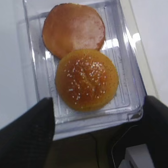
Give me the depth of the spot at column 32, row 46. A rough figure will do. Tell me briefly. Close to 13 inches.
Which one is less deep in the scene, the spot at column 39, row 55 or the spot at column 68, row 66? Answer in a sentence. The spot at column 68, row 66 is closer to the camera.
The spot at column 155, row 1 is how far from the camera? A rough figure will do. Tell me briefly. 12 inches from the camera.
